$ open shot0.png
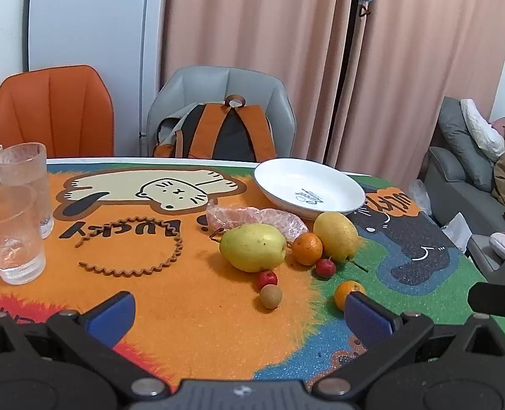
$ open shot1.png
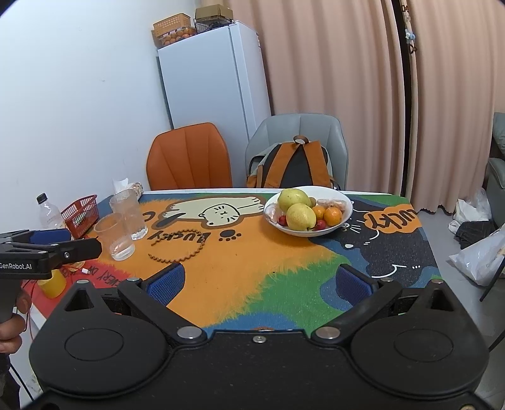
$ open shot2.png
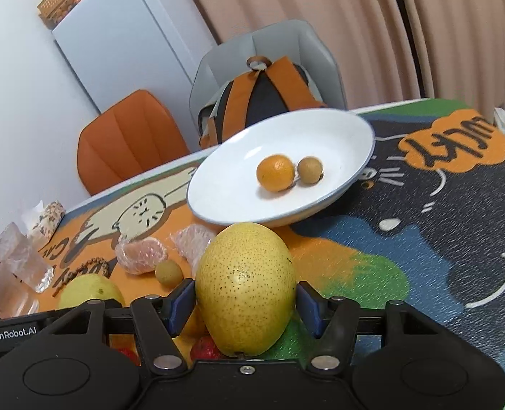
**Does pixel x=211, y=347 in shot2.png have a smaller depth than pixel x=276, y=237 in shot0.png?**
yes

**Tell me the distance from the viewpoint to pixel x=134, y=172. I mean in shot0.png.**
0.589 meters

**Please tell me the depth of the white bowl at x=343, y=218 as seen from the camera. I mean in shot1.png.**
0.482 meters

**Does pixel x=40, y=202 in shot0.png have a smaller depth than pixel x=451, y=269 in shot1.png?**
yes

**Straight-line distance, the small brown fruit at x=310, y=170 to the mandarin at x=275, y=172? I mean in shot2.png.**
0.033 meters

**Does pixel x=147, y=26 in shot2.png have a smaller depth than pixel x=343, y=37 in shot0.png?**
yes

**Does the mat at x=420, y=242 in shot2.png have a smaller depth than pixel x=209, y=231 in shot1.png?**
yes

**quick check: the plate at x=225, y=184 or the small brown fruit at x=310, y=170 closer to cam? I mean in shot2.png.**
the small brown fruit

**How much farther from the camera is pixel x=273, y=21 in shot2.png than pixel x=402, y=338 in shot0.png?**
1.069 meters

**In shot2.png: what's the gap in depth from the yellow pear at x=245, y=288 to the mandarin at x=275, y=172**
0.143 meters

